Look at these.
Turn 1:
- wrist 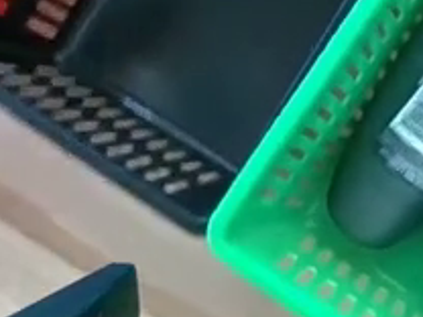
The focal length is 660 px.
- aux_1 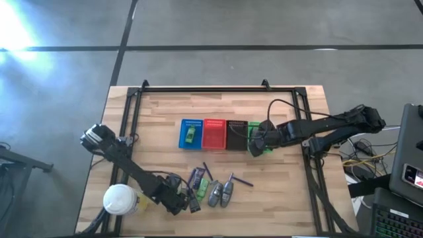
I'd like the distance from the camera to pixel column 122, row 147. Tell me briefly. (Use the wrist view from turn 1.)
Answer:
Maybe 20.6 cm.
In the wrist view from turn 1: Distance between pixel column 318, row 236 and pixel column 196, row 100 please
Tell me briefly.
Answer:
roughly 6.5 cm
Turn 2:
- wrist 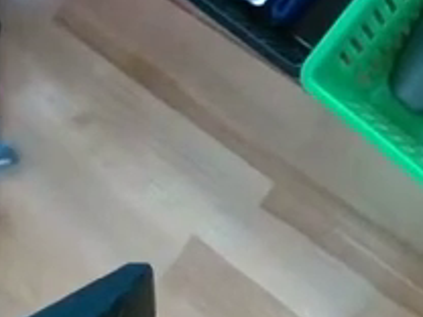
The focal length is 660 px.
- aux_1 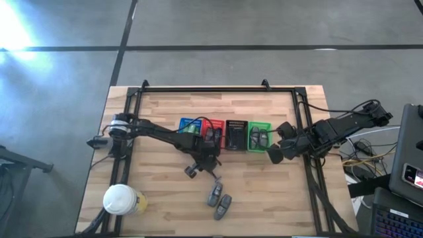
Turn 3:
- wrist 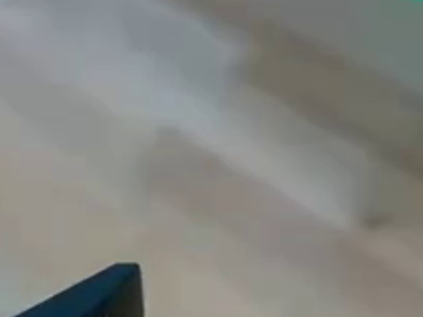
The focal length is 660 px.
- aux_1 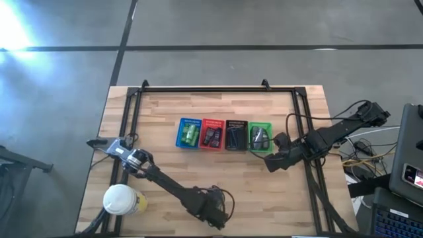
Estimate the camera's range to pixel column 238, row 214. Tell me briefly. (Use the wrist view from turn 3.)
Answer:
Roughly 26.1 cm.
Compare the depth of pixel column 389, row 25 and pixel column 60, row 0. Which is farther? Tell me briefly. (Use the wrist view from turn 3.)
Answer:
Pixel column 60, row 0, by depth.
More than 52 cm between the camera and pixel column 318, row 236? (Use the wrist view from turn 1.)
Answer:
no
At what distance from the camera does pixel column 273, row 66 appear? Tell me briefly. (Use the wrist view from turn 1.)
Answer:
Approximately 23.1 cm.
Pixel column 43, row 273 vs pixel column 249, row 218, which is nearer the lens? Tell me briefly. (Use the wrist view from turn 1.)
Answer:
Pixel column 249, row 218, it seems.
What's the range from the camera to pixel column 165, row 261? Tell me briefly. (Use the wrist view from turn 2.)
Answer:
Looks like 33.2 cm.
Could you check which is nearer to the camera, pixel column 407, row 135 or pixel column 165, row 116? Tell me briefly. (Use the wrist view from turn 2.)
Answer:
Pixel column 407, row 135 is the nearer one.
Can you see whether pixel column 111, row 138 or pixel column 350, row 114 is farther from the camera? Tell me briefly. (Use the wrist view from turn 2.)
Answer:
It's pixel column 111, row 138.
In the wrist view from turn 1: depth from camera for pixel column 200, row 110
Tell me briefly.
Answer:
Roughly 23.8 cm from the viewpoint.
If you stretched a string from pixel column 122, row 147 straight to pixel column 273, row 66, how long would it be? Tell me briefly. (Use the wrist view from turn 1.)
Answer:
I'd say 6.1 cm.
